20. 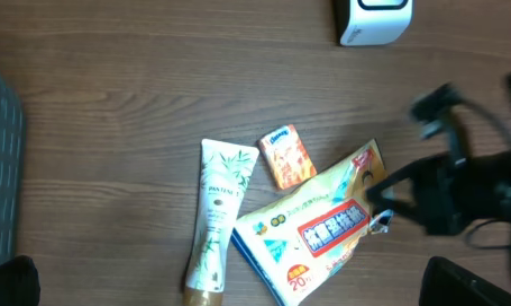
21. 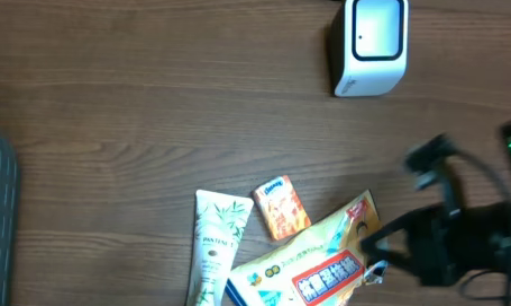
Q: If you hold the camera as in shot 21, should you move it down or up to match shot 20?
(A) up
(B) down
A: B
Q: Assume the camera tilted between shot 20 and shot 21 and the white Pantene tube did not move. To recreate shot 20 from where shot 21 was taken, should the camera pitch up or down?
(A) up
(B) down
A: B
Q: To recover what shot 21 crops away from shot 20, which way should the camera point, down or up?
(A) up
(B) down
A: B
